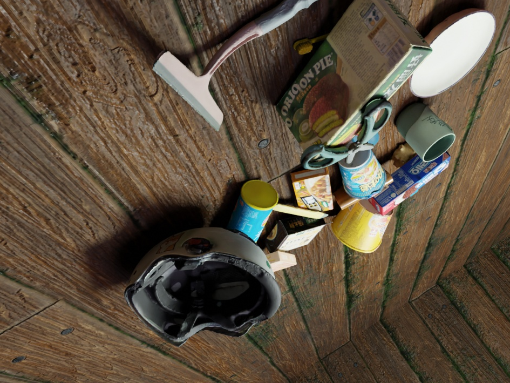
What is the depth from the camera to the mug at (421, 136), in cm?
105.1
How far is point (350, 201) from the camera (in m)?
1.107
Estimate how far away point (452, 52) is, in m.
0.898
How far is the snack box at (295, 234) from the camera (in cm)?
114.4
